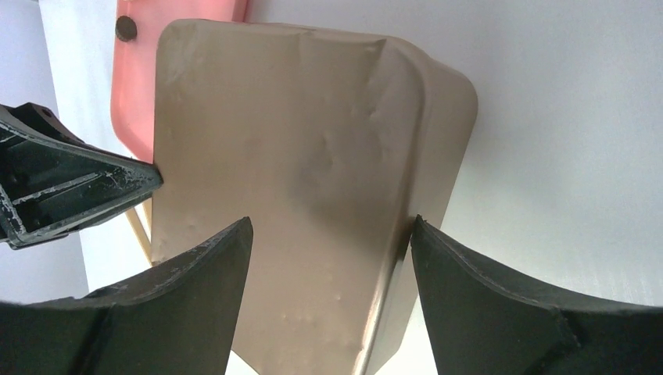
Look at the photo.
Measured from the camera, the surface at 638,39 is 128 mm away.
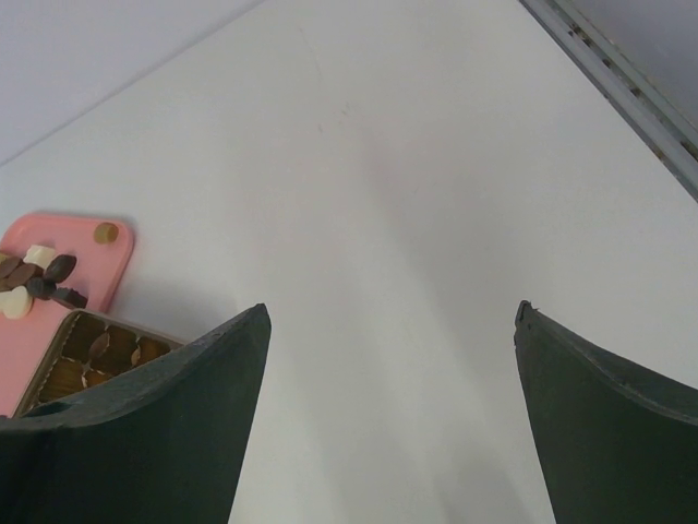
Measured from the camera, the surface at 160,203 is 563 mm away.
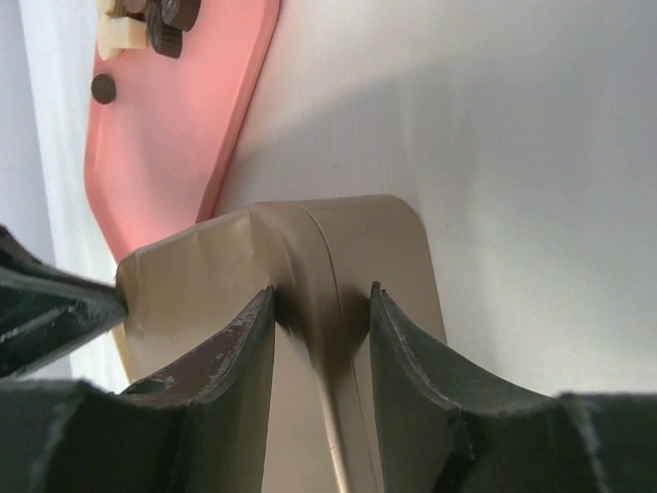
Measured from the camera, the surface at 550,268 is 141 mm away.
